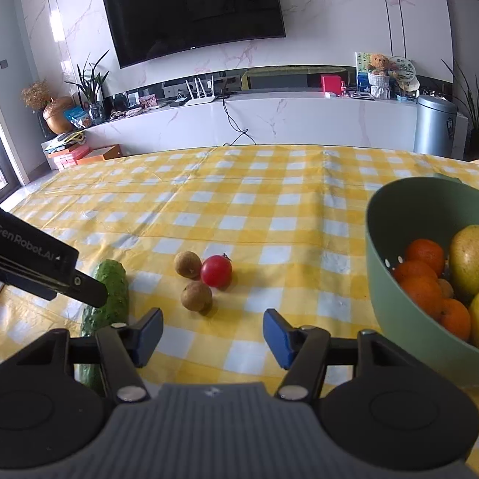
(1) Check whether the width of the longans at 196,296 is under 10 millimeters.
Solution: no
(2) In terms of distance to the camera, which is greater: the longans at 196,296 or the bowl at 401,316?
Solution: It's the longans.
